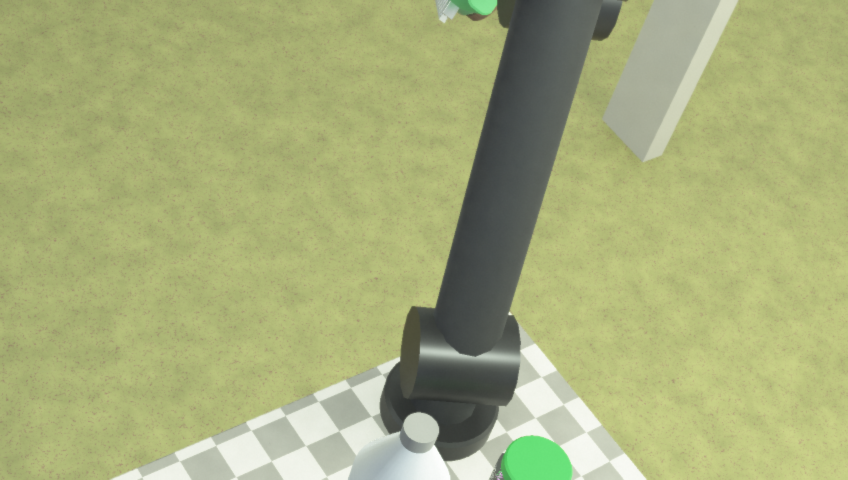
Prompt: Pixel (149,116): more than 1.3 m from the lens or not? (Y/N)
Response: Y

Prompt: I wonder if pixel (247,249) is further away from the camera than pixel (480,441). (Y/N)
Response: Y

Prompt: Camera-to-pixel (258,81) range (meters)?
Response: 3.17

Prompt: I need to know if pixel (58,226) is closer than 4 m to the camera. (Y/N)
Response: Y

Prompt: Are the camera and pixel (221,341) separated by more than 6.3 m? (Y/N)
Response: N

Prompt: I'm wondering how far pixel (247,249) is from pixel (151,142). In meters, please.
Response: 0.35

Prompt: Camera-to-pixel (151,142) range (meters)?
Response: 2.97

